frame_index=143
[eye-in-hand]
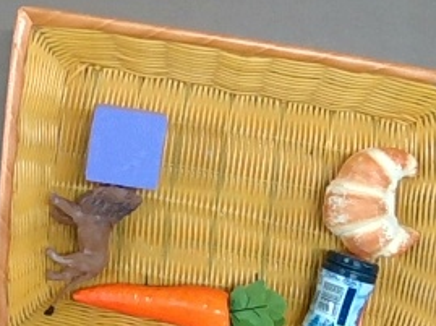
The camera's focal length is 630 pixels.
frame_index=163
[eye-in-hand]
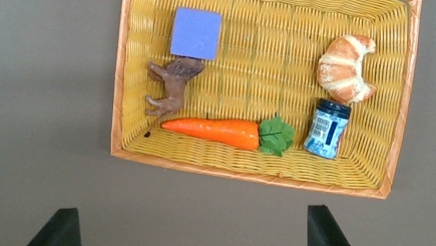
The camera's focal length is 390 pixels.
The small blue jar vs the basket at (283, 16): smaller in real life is the small blue jar.
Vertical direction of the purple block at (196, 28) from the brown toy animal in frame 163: up
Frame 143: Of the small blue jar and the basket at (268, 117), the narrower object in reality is the small blue jar.
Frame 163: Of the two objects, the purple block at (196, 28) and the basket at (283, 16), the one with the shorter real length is the purple block.
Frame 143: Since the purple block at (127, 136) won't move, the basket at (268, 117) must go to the left in the image to meet it.
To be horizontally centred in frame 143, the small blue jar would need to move left.
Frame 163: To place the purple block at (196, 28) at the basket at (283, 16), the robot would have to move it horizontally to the right in the image.
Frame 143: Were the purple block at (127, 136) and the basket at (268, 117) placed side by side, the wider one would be the basket.
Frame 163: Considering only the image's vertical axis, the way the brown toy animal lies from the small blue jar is up.
